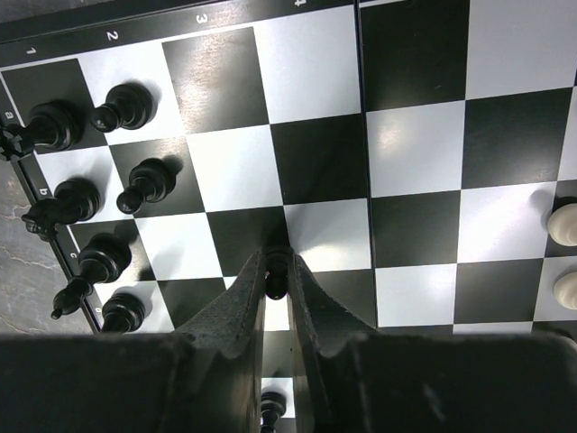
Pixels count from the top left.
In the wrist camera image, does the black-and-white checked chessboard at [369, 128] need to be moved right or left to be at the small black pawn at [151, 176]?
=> left
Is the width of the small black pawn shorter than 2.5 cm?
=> yes
